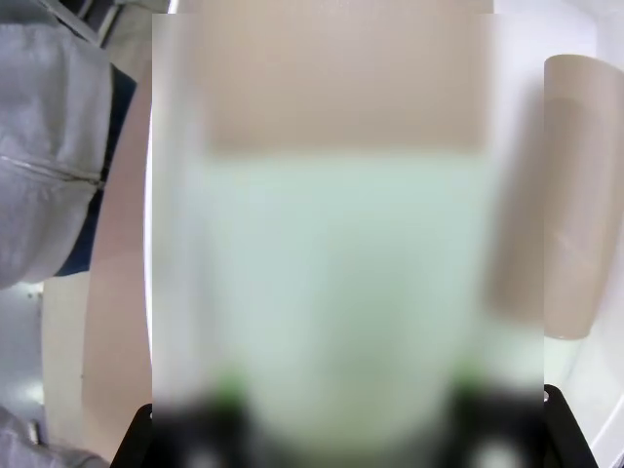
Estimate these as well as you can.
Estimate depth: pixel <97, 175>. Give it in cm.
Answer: 40.3 cm
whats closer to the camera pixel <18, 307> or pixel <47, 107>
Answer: pixel <47, 107>
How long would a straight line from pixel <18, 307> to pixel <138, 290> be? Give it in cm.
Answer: 178.2 cm
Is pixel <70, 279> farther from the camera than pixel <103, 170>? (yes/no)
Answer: yes
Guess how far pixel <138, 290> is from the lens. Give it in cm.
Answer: 36.1 cm
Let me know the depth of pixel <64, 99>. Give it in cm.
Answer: 32.9 cm
